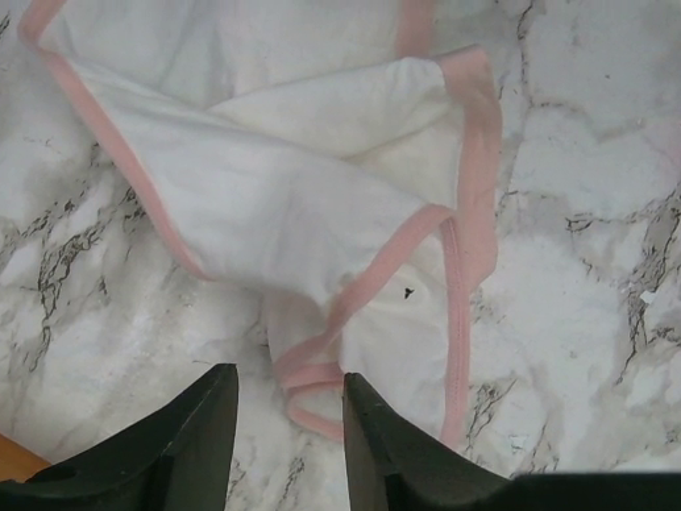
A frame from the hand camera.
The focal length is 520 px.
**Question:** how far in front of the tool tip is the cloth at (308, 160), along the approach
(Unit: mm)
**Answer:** 81 millimetres

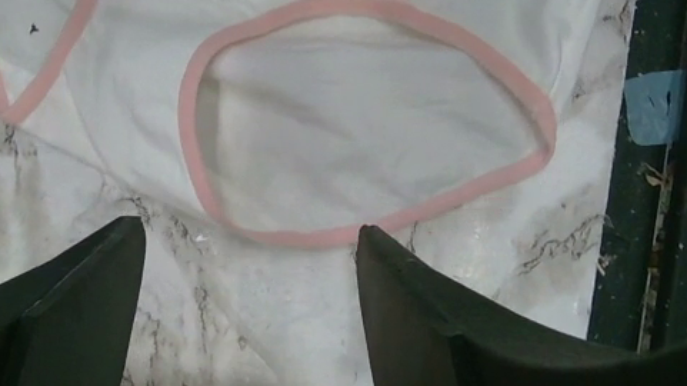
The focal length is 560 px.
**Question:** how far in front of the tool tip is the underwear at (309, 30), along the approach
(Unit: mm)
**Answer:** 125 millimetres

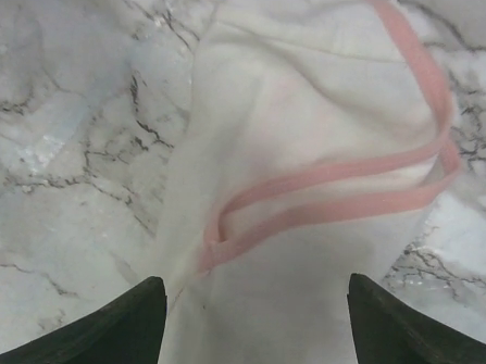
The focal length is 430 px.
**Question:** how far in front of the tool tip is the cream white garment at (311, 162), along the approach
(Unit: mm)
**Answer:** 47 millimetres

